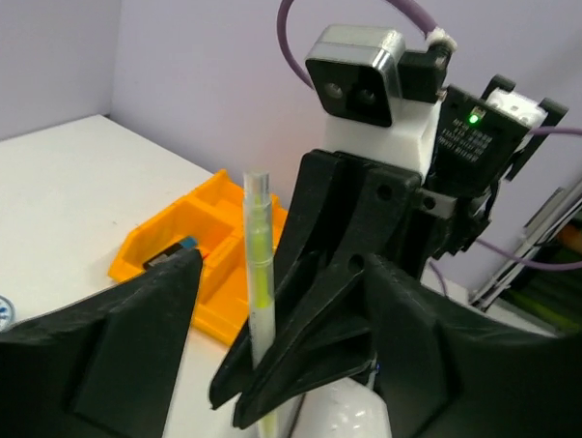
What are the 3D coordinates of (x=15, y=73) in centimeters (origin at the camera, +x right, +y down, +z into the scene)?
(-49.5, -26.3, 68.0)

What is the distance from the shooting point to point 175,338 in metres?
0.125

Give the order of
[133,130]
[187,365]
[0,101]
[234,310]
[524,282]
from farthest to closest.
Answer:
1. [524,282]
2. [133,130]
3. [0,101]
4. [234,310]
5. [187,365]

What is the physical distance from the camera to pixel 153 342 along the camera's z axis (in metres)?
0.108

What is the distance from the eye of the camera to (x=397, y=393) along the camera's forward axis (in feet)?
0.334

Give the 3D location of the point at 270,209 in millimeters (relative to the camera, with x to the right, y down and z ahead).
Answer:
(-7, -3, 130)

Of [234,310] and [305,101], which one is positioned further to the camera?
[305,101]

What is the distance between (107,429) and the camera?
0.083 metres

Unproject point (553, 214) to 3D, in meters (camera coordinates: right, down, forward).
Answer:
(0.503, -0.009, 0.713)

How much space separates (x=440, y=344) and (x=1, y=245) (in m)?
0.644

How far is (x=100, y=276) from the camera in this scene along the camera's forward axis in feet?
1.832

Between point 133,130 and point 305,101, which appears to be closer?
point 305,101

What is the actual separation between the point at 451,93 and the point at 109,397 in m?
0.227

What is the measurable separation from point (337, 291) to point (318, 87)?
0.099m

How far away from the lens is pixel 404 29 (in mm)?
673

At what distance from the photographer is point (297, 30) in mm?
733

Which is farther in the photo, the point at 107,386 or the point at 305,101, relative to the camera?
the point at 305,101

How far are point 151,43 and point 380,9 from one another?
502 mm

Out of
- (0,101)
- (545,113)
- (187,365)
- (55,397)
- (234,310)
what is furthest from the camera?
(0,101)

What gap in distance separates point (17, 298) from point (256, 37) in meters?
0.614

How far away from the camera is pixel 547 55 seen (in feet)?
2.000

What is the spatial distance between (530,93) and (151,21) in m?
0.767

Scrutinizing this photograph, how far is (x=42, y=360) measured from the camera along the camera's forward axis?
2.41 inches
